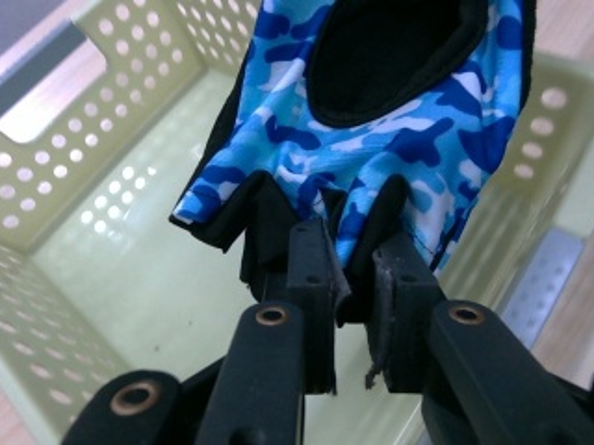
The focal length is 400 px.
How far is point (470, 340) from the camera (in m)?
0.06
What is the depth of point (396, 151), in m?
0.08
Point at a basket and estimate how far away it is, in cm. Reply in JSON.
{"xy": [86, 293], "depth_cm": 24.6}
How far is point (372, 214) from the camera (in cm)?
8.3
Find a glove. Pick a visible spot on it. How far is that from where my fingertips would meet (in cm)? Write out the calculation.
Where the fingertips would meet: at (346, 249), depth ≈ 11.4 cm
Glove: at (364, 125), depth ≈ 9.2 cm
Ahead = object depth - fingertip depth = 9.2 - 11.4 = -2.2 cm
Right of the fingertips ≈ 0.2 cm
Down from the fingertips ≈ -3.0 cm
Total distance = √(ahead² + right² + down²) = √((-2.2)² + 0.2² + (-3.0)²) = 3.7 cm
